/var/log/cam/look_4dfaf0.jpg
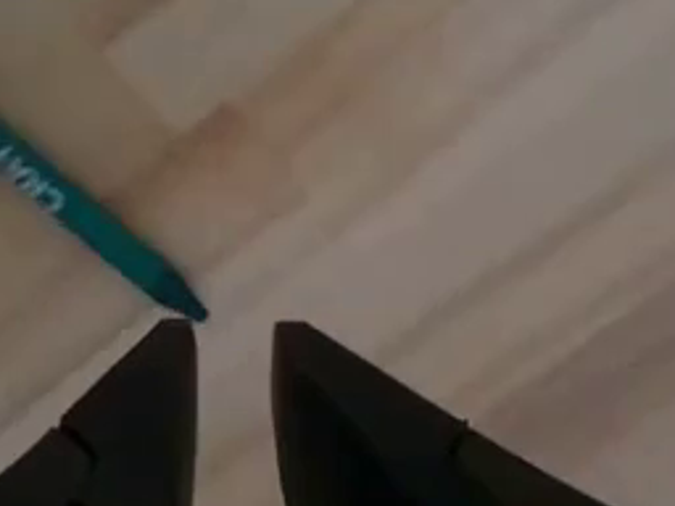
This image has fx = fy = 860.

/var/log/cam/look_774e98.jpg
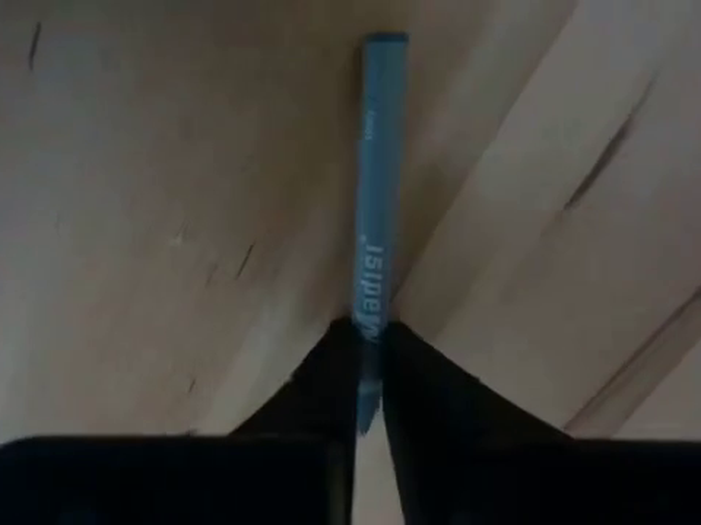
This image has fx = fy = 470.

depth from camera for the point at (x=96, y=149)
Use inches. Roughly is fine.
3 inches
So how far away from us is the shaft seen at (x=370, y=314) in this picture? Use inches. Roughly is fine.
4 inches
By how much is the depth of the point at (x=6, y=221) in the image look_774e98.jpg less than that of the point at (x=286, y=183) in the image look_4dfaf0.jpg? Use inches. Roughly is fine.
3 inches
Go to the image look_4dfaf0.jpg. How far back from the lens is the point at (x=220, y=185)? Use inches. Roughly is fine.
7 inches
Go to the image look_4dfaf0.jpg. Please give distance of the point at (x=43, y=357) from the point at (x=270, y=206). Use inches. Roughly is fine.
2 inches
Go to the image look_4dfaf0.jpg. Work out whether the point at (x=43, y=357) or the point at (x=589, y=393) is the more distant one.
The point at (x=589, y=393)
